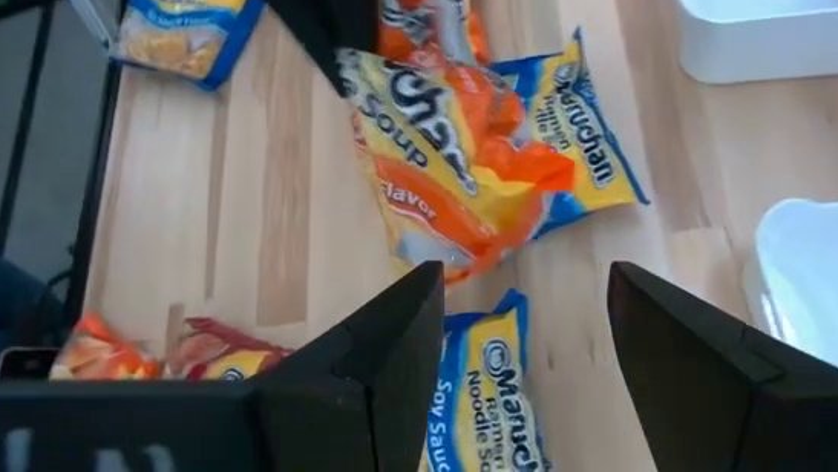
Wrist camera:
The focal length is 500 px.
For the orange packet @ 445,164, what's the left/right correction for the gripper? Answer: That's 2.1 cm left.
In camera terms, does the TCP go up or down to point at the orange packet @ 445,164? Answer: Move the hand up.
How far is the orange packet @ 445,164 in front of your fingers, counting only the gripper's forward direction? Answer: 3.6 cm forward.
